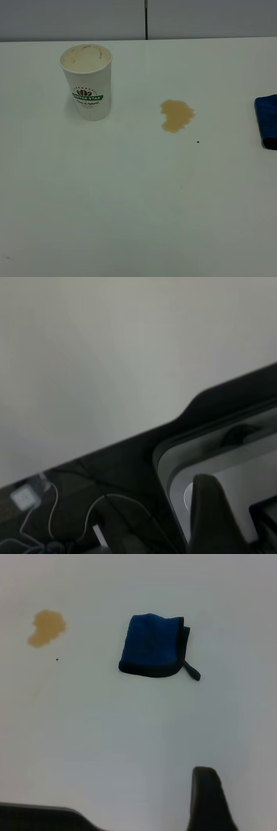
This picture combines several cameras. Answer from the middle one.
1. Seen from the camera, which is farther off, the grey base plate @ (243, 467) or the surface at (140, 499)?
the surface at (140, 499)
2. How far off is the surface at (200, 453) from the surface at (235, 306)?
roughly 2.2 feet
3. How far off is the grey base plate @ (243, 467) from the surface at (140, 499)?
roughly 2.8 feet
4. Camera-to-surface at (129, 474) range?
roughly 5.2 feet
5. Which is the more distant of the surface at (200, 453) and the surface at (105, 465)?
the surface at (105, 465)
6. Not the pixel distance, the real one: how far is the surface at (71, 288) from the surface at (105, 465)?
roughly 3.9 feet
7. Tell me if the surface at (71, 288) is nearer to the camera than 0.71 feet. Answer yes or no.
no
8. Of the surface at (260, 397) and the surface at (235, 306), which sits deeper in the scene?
the surface at (260, 397)
